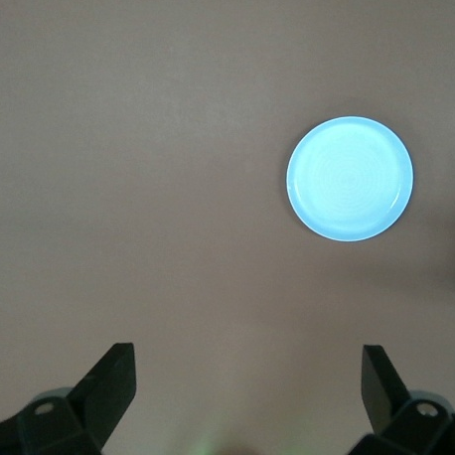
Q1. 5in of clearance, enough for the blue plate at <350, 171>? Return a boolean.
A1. false

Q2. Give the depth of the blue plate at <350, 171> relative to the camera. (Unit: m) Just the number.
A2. 0.586

